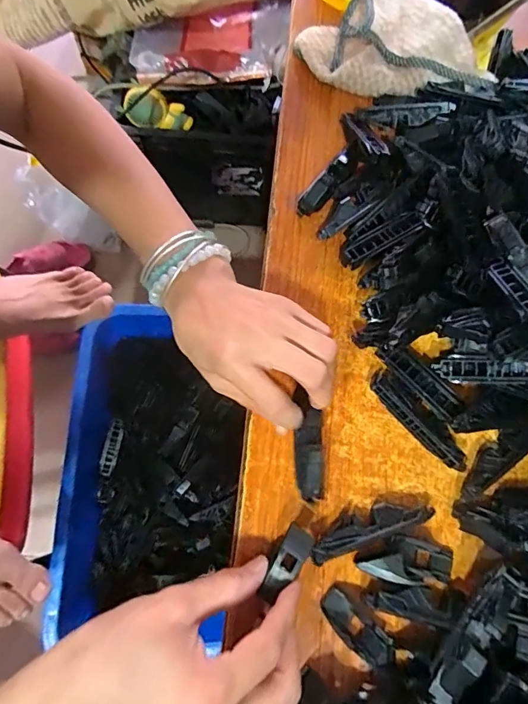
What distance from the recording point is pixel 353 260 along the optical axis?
32.5cm

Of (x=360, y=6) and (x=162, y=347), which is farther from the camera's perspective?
(x=162, y=347)

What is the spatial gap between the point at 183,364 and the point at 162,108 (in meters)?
0.420

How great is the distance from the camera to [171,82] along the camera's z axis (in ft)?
2.290

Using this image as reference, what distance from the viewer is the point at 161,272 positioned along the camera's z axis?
299 mm

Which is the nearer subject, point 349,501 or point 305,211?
point 349,501

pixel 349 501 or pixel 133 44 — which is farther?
pixel 133 44

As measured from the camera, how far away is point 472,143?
321 mm

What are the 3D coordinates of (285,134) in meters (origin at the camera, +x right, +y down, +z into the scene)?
(0.019, -0.199, 0.380)

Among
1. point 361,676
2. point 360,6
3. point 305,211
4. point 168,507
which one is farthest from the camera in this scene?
point 168,507

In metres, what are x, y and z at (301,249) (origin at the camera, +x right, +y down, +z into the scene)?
(0.030, -0.084, 0.347)

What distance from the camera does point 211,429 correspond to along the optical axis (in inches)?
27.88

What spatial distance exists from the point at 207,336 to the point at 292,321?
0.169 feet

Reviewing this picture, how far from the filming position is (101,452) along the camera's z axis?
68.3cm

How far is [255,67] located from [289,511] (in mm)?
653

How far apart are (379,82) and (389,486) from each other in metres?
0.336

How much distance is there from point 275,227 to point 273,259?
30 mm

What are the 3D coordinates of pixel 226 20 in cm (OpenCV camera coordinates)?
(-7.4, -63.9, 77.9)

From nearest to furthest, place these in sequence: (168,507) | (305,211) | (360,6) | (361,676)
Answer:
1. (361,676)
2. (305,211)
3. (360,6)
4. (168,507)

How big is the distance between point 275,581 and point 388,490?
90 mm

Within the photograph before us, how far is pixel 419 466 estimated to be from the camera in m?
0.310

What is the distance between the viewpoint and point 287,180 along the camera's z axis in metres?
0.360

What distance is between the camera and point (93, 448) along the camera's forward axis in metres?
0.683
